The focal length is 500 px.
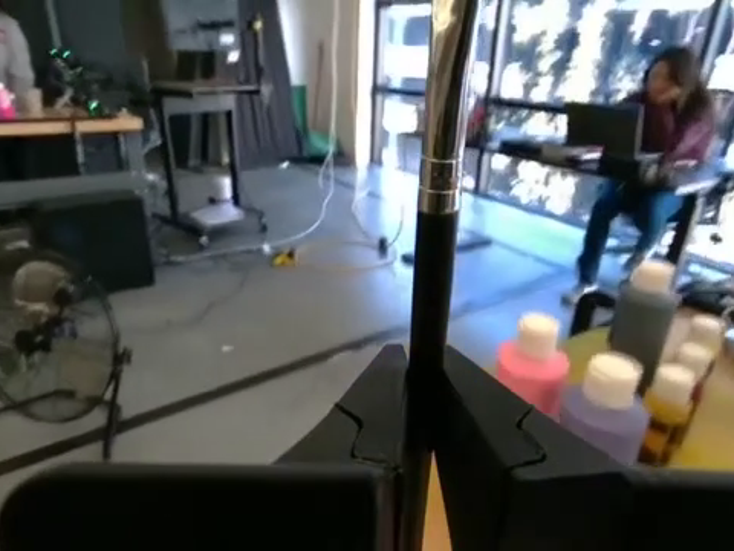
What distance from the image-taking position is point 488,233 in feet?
11.714

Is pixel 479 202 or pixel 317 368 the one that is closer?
pixel 317 368

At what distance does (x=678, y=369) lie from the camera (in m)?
0.400

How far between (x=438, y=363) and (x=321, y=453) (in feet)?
0.123

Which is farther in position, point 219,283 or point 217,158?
point 217,158

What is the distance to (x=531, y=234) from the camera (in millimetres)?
3555

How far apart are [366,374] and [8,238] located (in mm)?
3001

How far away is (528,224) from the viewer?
3.772 m

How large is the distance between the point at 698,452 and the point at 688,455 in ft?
0.042

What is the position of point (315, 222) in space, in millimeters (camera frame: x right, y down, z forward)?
(-379, -389, 3669)

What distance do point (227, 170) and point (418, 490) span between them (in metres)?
3.830

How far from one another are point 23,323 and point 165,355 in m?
0.594

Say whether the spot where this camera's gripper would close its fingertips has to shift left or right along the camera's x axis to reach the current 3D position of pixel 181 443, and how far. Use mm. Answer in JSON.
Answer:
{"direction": "left", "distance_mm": 612}

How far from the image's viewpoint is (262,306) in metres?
2.472

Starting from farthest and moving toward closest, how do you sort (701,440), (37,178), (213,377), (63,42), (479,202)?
(479,202)
(63,42)
(37,178)
(213,377)
(701,440)

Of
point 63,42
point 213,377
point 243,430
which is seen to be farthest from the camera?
point 63,42

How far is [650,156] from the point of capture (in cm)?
203.2

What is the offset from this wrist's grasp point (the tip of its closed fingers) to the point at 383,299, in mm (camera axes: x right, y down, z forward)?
(74, 105, 2495)

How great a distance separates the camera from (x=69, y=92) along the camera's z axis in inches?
102.29

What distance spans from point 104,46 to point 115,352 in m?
2.759

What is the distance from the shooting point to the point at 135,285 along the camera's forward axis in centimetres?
256.6

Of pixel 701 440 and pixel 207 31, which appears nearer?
pixel 701 440

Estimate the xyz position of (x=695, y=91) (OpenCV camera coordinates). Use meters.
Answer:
(1.487, -0.835, 2.224)

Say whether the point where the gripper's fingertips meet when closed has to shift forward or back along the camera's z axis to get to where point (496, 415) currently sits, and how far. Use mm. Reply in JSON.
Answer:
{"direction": "back", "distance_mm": 38}

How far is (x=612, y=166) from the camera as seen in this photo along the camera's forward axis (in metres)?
1.972

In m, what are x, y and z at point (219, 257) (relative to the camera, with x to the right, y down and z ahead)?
(-0.893, -0.106, 2.997)

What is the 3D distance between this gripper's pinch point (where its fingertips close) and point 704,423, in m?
0.524
